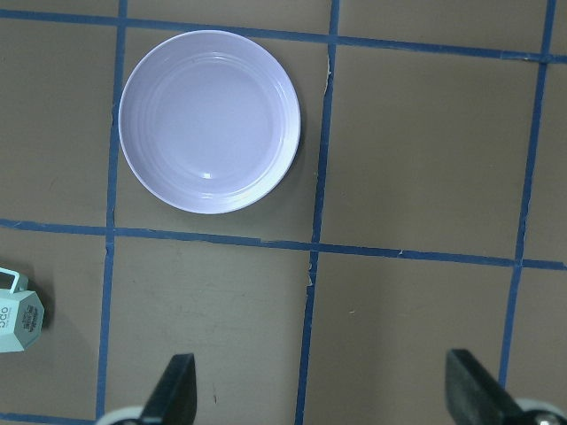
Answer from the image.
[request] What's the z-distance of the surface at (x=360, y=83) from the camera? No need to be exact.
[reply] 477 millimeters
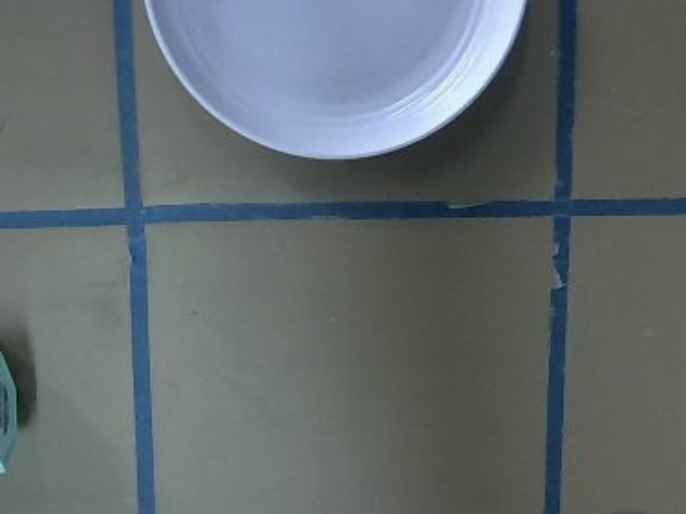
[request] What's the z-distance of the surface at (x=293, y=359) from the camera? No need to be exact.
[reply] 496 millimeters
